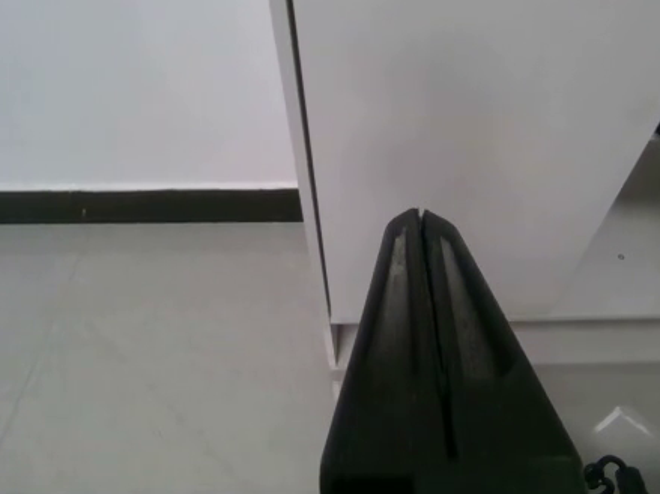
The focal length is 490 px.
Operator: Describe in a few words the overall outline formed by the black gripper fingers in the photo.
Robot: Triangular, tapering to a narrow tip
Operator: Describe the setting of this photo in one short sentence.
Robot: It is indoors, with a pale, smooth floor, a white wall with a dark skirting strip, and a white panel of furniture.
Operator: Check if the surface at (196, 204) is closer to camera than the surface at (474, 72). Answer in JSON.
Robot: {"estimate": false}
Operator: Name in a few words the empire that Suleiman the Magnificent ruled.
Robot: The Ottoman Empire
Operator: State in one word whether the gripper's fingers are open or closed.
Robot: Closed
Operator: How far into the scene is the surface at (653, 203), counting from the camera (cm)? Roughly is fine. Answer in JSON.
Robot: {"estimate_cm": 49}
Operator: Let me know the depth of the grey tiled floor at (96, 364). Report lengths in cm. Roughly is fine. Answer in JSON.
Robot: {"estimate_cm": 58}
Operator: Find the distance between the surface at (653, 203) and the grey tiled floor at (96, 364). Report lengths in cm. Roughly is fine. Answer in JSON.
Robot: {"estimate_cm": 64}
